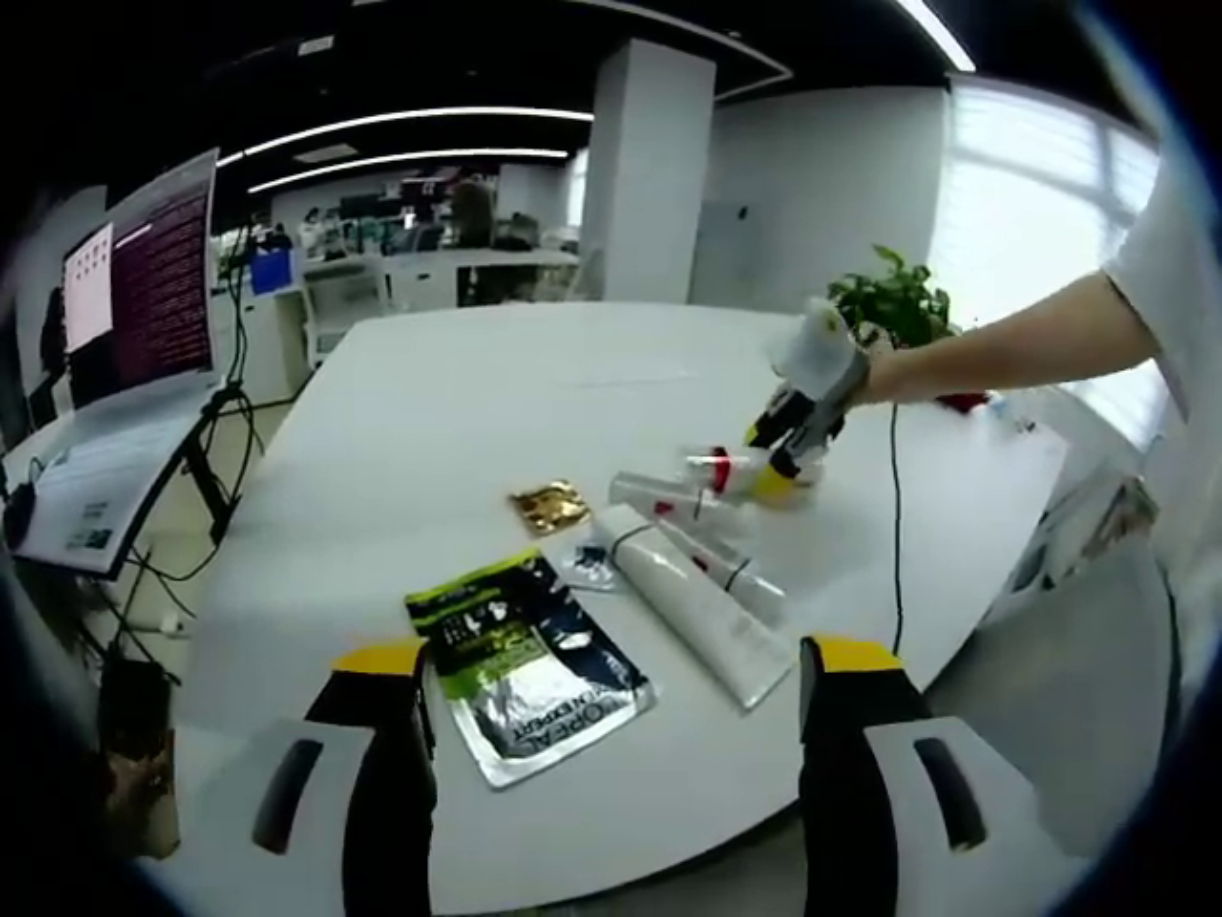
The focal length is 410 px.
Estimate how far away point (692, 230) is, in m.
2.847
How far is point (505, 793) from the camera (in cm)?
16.1
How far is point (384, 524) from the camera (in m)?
0.326
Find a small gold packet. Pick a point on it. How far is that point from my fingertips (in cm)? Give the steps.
Where the fingertips would meet: at (612, 615), depth ≈ 12.4 cm
Small gold packet: at (548, 507), depth ≈ 37.4 cm
Forward = object depth − fingertip depth = 37.4 − 12.4 = 25.0 cm
Right of the fingertips ≈ -6.4 cm
Down from the fingertips ≈ -0.6 cm
Straight-line distance = √(forward² + right² + down²) = √(25.0² + (-6.4)² + (-0.6)²) = 25.8 cm
